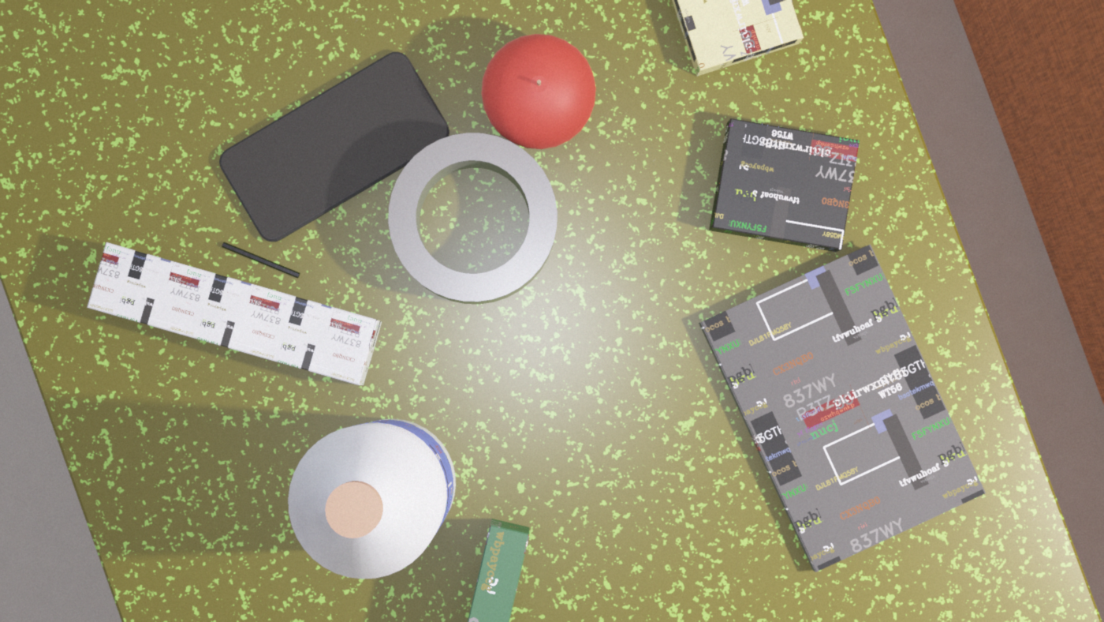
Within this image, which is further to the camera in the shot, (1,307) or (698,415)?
(1,307)

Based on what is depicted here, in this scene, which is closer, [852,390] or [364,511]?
[364,511]

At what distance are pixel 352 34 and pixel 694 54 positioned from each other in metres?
0.237

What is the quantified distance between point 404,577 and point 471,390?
13.6 centimetres

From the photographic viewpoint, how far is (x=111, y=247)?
138.1cm

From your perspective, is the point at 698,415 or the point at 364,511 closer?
the point at 364,511

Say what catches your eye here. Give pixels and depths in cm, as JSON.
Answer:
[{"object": "bottle", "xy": [371, 497], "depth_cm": 110.6}, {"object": "book", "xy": [841, 408], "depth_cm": 140.6}]

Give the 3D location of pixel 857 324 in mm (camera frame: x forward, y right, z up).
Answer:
(1408, 209, -9)

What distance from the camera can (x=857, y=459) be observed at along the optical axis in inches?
55.32

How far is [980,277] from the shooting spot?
2.107 meters

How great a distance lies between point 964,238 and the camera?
2108 millimetres

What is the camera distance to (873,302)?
1.409 metres

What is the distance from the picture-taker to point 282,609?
55.59 inches

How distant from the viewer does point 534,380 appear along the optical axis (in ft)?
4.658

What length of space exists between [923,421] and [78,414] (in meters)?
0.578

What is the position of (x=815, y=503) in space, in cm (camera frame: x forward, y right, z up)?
(140.4, 18.0, -13.1)

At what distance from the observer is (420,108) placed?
141.8 cm

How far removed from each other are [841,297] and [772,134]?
0.120 m
